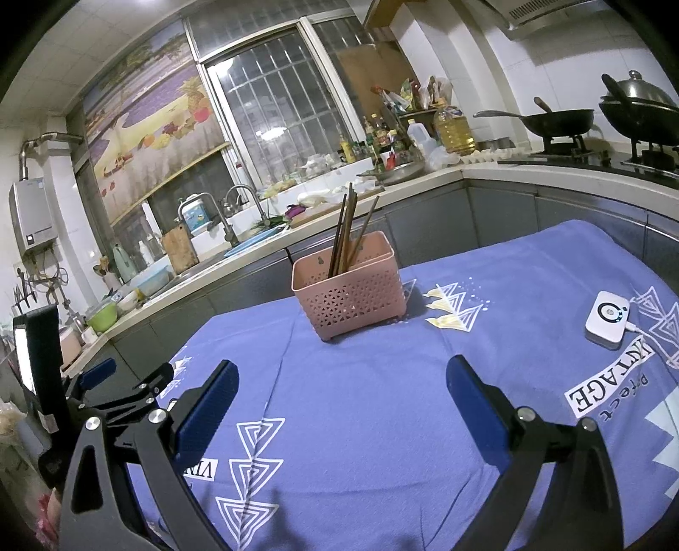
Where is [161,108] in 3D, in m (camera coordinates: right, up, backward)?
(-1.155, 1.154, -1.048)

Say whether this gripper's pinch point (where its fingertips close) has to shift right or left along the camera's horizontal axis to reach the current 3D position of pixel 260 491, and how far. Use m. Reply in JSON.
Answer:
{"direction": "left", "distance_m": 0.096}

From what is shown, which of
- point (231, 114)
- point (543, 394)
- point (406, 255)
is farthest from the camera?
point (231, 114)

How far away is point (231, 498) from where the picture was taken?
21.8 centimetres

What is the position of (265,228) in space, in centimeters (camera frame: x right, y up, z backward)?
(-39.6, 31.9, -129.0)

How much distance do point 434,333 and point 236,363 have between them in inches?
14.57

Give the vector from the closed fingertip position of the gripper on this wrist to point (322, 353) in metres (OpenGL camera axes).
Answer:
(-0.032, -0.066, -0.278)

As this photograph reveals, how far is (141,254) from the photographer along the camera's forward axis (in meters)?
1.365

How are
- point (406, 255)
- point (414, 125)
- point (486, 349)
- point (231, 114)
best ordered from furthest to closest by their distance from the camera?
1. point (231, 114)
2. point (414, 125)
3. point (406, 255)
4. point (486, 349)

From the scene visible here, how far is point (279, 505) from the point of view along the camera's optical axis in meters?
0.203

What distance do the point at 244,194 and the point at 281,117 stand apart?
1.878ft

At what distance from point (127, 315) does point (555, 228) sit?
179.3 cm

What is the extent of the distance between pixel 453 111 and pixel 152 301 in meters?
1.632

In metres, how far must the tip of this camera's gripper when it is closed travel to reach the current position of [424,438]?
0.172

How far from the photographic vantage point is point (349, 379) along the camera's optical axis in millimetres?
340

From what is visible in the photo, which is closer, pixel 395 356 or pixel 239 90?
pixel 395 356

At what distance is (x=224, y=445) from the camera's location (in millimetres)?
297

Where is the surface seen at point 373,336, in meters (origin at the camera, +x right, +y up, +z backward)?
(0.048, -0.072, -0.398)

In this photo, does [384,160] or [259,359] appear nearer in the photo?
[259,359]

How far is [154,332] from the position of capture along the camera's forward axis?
965 millimetres

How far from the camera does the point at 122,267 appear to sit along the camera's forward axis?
1.329 meters

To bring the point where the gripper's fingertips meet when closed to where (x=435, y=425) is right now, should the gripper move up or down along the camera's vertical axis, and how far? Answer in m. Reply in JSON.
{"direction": "down", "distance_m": 0.105}

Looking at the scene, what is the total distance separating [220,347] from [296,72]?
1.732 meters

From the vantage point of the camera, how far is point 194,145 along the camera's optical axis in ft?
3.952

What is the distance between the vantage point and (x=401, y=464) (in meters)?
0.210

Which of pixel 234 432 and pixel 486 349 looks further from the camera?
pixel 234 432
